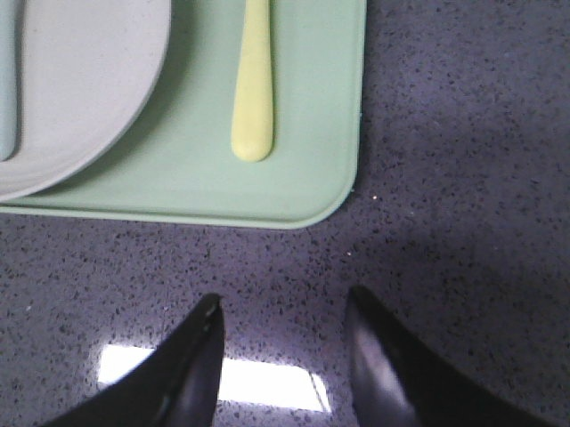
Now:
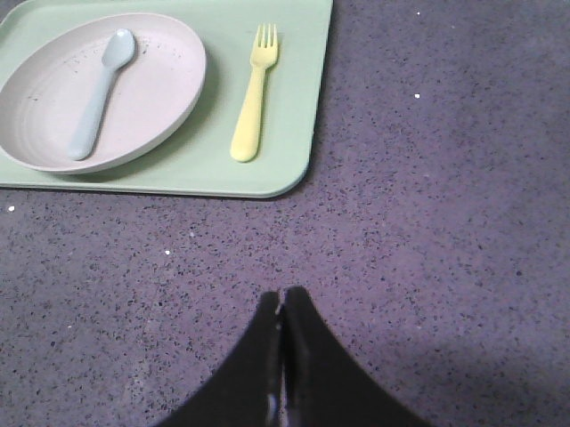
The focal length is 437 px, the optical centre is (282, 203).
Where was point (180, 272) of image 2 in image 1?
hidden
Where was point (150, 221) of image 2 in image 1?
[129, 259]
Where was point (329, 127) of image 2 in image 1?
[381, 91]
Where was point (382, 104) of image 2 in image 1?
[464, 45]
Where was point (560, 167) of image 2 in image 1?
out of view
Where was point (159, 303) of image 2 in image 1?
hidden
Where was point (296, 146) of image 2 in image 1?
[331, 129]
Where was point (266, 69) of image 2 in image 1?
out of view
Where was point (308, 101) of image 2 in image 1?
[345, 41]
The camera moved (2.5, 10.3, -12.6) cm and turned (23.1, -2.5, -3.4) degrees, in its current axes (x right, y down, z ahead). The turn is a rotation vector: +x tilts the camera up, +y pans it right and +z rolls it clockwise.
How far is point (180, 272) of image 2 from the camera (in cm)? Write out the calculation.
Same point in image 1: hidden, so can't triangulate
Depth ≈ 30.9 cm
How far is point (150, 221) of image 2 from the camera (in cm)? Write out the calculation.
Same point in image 1: (129, 259)
Lens distortion: small
Corrected for the turn = (129, 259) rotated by (-23.1, 2.5, 3.4) degrees = (121, 446)
Parallax in y = 446 - 221 = 225 px
Pixels from centre = 446 - 203 = 243 px
Depth = (focal length × move down - pixels from centre × move ahead) / parallax = (437 × 10.3 - 243 × (-12.6)) / 225 = (4501.1 - (-3061.8)) / 225 = 7562.9 / 225 = 33.6 cm
